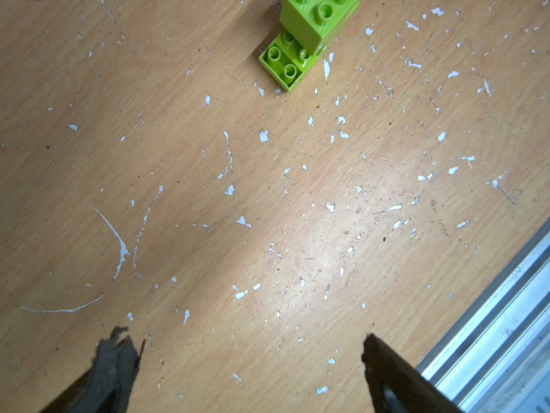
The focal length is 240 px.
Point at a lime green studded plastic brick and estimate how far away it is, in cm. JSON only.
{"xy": [285, 59], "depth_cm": 17.8}
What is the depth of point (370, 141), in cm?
20.1
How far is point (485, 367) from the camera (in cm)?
22.1
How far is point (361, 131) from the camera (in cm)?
20.1
